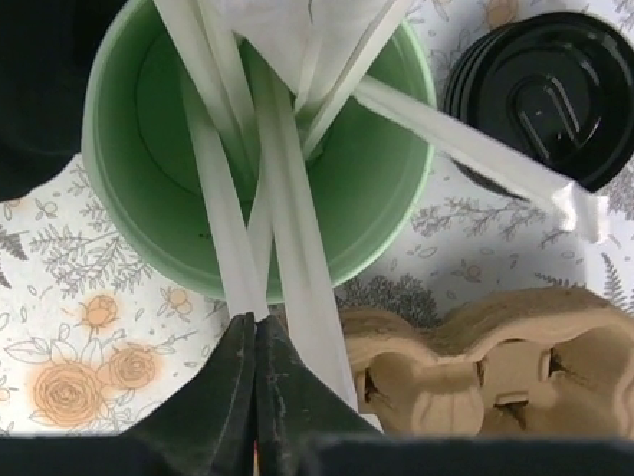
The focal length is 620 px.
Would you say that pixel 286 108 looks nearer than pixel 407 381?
Yes

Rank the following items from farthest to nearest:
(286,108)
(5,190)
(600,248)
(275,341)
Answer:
(600,248), (5,190), (286,108), (275,341)

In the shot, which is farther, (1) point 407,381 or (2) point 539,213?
(2) point 539,213

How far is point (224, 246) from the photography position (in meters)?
0.18

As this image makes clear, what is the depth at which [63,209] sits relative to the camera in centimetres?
32.8

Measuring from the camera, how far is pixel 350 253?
8.14 inches

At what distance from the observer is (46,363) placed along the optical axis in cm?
34.9

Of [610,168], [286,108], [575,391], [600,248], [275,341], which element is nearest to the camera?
[275,341]

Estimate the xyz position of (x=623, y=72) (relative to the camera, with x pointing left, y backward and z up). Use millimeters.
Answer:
(-146, -313, 79)

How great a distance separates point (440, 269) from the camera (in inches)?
14.90

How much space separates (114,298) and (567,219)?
26.6 cm

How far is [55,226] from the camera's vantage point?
0.33 m

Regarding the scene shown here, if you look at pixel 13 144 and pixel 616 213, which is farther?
pixel 616 213

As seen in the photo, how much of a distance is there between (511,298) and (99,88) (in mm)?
238

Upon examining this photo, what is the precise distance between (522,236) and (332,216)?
0.616ft

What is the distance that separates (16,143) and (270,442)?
0.768 ft

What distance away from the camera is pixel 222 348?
118 mm

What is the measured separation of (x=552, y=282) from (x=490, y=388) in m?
0.08

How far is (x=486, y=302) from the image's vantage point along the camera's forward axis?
0.34m

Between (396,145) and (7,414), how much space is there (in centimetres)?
28.6

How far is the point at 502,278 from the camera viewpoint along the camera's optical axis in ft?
1.27

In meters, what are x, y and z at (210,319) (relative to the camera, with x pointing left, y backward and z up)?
(0.063, -0.361, -0.048)

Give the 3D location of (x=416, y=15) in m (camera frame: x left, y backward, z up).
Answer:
(-0.052, -0.337, 0.118)
